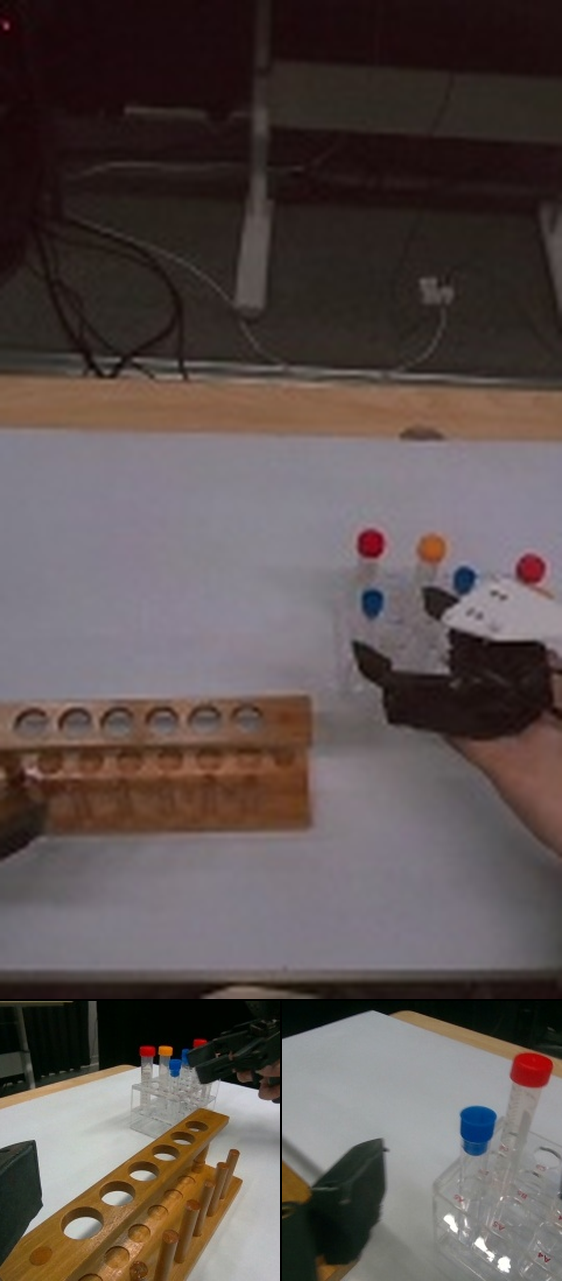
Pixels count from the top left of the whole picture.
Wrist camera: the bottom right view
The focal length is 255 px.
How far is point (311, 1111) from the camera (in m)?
0.30
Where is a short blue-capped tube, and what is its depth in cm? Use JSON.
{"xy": [478, 1131], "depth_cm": 11.1}
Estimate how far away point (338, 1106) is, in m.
0.31
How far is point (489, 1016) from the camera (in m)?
1.44
